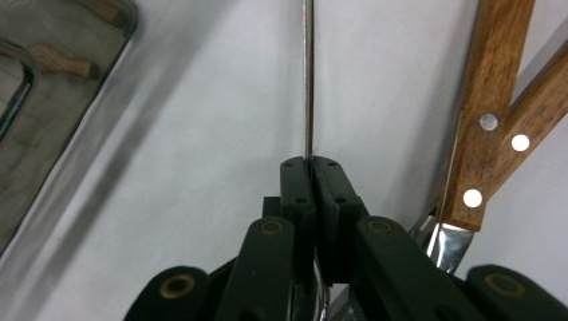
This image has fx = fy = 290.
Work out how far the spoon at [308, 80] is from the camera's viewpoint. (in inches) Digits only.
4.6

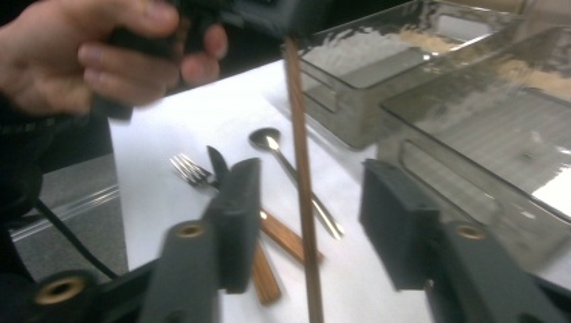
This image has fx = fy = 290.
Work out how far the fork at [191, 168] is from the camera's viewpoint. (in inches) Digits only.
12.8

